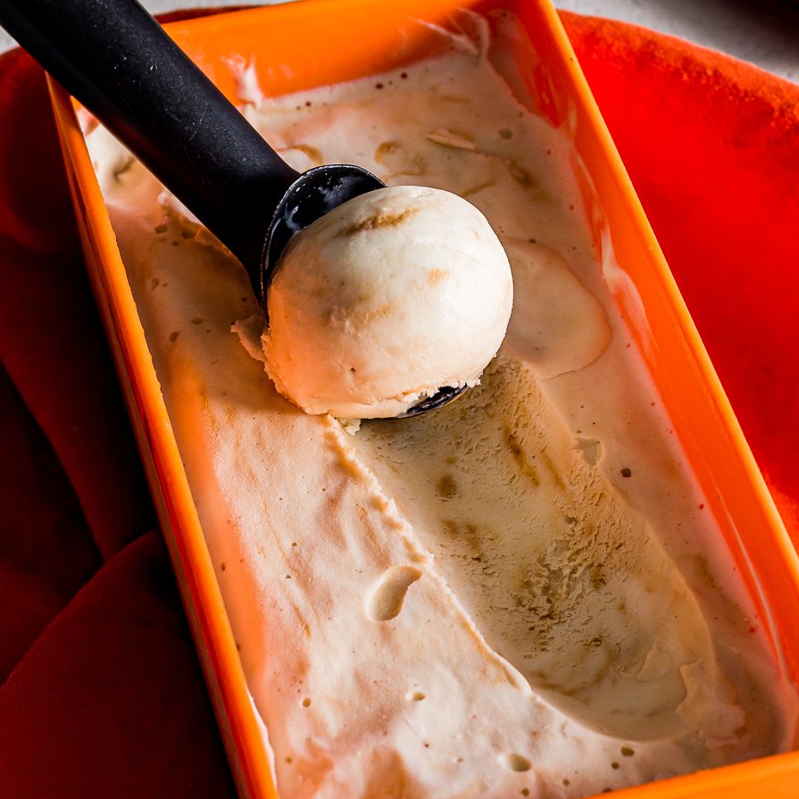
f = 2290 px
Question: Tell me the width of the scoop of ice cream at [387, 304] in the real world.
Answer: about 2.2 inches

Question: Camera distance of the scoop of ice cream at [387, 304]?
Answer: about 18.6 inches

